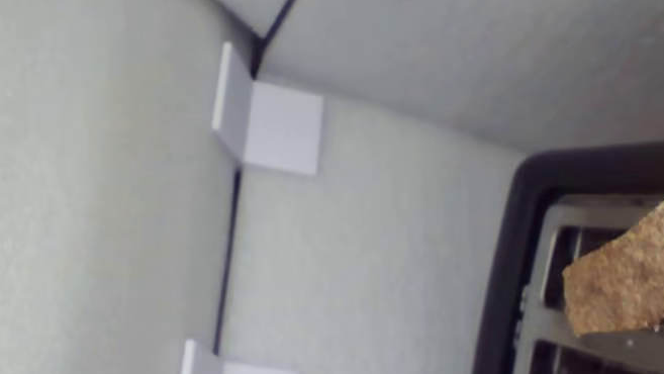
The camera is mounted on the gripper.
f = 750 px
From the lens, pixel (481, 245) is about 25.9 inches away.
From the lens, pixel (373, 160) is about 25.3 inches away.
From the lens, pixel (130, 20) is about 19.3 inches away.
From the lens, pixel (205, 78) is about 21.8 inches away.
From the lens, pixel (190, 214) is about 20.5 inches away.
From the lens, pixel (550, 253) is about 18.8 inches away.
